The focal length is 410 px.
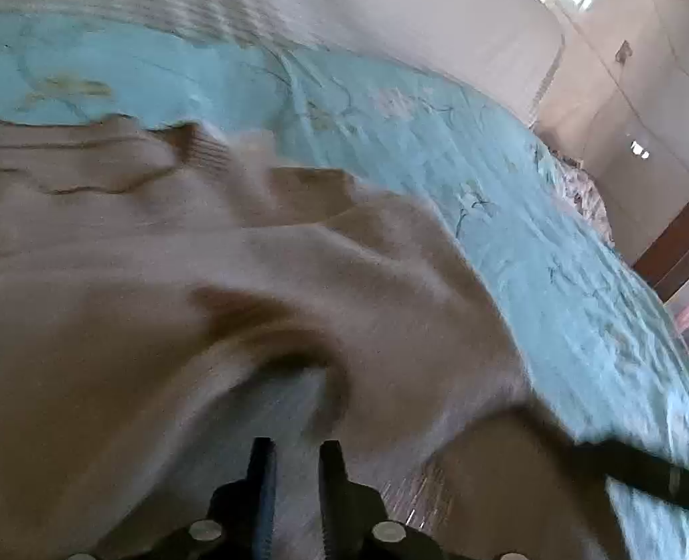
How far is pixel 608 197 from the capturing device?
1746mm

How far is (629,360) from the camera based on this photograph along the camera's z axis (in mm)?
367

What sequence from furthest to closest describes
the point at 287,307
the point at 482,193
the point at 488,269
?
the point at 482,193 > the point at 488,269 > the point at 287,307

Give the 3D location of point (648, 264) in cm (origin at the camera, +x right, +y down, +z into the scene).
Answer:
(151.7, -14.3, 165.6)

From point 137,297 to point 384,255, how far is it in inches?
6.06

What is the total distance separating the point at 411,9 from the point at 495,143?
0.241 m

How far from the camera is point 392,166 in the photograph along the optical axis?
14.74 inches

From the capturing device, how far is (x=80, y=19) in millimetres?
281

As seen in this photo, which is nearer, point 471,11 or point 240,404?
point 240,404

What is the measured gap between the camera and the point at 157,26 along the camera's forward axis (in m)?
0.351

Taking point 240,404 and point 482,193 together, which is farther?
point 482,193

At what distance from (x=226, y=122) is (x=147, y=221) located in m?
0.151

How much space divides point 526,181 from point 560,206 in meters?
0.090

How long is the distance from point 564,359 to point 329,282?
0.207m

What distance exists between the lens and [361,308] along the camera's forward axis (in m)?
0.213

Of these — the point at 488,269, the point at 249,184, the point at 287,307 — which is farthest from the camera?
the point at 488,269

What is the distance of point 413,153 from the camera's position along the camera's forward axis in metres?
0.413

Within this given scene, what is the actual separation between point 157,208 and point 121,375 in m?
0.106

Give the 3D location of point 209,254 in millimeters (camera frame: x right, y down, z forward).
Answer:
(-65, -14, 193)

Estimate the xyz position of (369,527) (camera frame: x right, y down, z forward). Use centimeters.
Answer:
(0.7, 5.3, 7.8)

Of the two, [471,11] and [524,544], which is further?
[471,11]

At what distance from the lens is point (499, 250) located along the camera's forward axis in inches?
14.30

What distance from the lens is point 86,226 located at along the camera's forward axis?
0.559 feet
